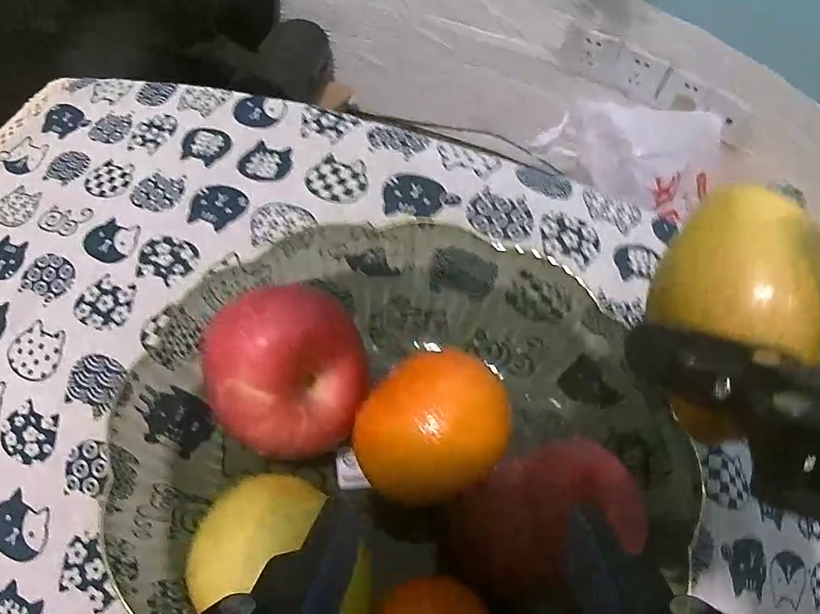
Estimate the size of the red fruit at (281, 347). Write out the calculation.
True span ≈ 7.0 cm
Edges: (271, 286), (300, 458)
Apparent span = sqrt((300 - 271)^2 + (458 - 286)^2) = 174 px
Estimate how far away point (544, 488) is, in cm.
17.2
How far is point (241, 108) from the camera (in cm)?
29.8
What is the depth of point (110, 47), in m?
0.382
